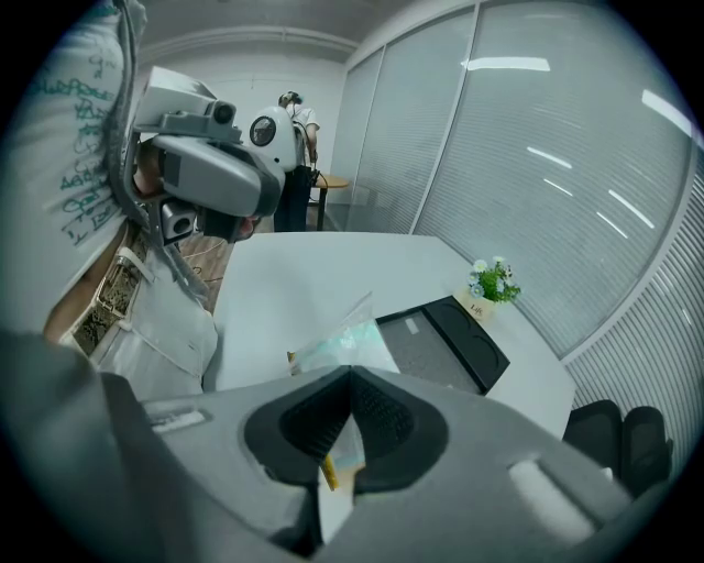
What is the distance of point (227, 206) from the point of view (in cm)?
7.0

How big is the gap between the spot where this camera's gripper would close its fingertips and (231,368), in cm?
25.4

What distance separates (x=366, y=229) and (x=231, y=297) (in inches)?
63.03

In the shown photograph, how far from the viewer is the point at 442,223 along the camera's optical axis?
0.91 m

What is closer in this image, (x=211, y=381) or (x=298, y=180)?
(x=211, y=381)

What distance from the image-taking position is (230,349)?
0.25 meters

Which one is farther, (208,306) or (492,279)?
(208,306)

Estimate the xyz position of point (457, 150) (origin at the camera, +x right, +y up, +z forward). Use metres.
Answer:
(0.584, 0.750, 0.694)

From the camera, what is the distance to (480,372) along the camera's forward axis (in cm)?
22.8

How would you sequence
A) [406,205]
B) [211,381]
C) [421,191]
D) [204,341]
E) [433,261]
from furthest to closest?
[406,205]
[421,191]
[433,261]
[204,341]
[211,381]

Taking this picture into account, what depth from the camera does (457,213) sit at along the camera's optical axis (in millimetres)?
805

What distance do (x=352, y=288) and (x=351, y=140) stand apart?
2.29 metres

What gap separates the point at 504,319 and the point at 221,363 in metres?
0.82

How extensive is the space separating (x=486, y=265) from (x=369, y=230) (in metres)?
1.47

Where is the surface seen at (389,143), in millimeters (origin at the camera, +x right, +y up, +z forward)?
(316, 1212, 1172)

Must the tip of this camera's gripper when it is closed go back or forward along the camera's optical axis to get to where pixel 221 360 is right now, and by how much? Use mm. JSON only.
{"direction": "forward", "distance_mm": 125}

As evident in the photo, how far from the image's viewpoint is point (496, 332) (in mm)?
415

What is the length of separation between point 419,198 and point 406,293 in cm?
87.7

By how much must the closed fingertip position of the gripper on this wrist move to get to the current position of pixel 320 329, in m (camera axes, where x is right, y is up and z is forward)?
(-0.061, -0.043, 0.223)

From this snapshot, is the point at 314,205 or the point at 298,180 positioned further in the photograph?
the point at 314,205

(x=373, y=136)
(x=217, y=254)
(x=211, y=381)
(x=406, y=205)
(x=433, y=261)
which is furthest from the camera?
(x=217, y=254)

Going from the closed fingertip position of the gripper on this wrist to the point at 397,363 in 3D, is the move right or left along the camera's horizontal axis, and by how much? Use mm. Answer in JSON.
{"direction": "right", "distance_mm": 76}

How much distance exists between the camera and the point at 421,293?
486 millimetres

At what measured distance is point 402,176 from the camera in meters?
1.14

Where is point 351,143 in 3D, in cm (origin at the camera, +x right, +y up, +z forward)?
(-2.7, 180.8, 177.5)

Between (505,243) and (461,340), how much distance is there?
65.6 cm

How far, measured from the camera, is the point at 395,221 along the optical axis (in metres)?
1.30
